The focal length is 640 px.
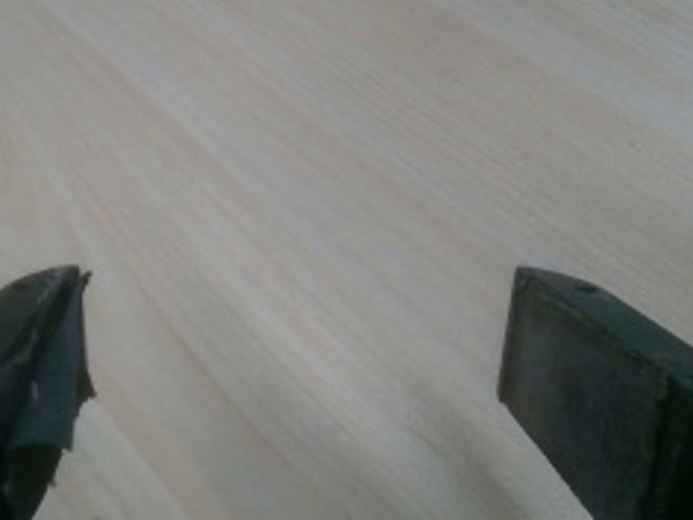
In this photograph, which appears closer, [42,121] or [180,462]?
[180,462]

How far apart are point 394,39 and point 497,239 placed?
0.224ft

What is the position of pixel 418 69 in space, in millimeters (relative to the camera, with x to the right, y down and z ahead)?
(18, -51, 176)

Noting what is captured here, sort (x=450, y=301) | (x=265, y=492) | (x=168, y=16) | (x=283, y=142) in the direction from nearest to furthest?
(x=265, y=492) < (x=450, y=301) < (x=283, y=142) < (x=168, y=16)

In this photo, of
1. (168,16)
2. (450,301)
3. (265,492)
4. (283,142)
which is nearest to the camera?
(265,492)

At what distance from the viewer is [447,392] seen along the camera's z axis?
0.131 metres

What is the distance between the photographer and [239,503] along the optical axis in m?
0.119

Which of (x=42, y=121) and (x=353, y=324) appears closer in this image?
(x=353, y=324)

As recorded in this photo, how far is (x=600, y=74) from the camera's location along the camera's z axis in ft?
0.573

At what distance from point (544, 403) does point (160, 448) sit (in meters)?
0.073

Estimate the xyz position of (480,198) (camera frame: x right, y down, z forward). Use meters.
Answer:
(0.030, -0.014, 0.155)

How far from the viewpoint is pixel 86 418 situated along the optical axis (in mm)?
126

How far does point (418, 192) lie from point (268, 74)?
5.5cm

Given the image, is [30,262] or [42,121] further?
[42,121]

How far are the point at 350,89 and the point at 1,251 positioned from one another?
0.325 ft

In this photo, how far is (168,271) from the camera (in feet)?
0.471

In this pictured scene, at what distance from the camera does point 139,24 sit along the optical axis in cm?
18.5

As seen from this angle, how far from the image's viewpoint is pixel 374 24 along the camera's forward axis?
0.185 meters

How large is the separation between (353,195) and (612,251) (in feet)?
0.186

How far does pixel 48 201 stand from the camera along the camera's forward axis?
15.3 centimetres

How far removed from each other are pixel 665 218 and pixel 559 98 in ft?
0.130

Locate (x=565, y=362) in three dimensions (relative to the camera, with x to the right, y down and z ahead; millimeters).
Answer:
(28, 13, 89)

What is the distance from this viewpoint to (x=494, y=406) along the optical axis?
5.13 inches
